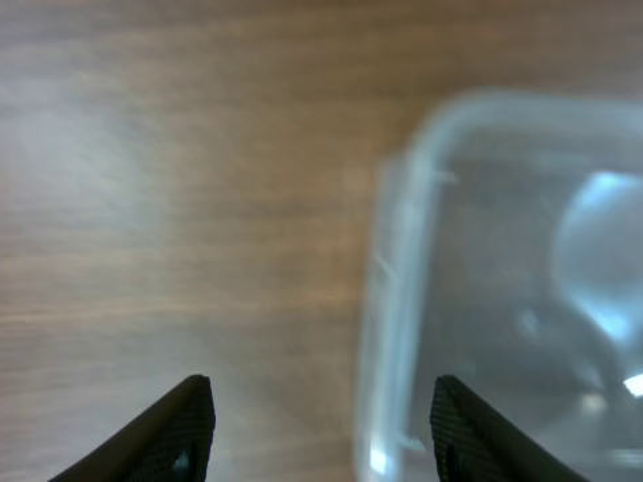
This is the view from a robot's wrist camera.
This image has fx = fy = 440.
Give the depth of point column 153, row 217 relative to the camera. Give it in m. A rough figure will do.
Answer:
approximately 0.20 m
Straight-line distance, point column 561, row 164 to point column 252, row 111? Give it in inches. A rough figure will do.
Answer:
approximately 6 in
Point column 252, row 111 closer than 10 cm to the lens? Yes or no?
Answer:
no
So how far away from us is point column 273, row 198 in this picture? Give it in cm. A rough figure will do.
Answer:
approximately 20 cm
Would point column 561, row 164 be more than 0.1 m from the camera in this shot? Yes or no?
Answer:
yes
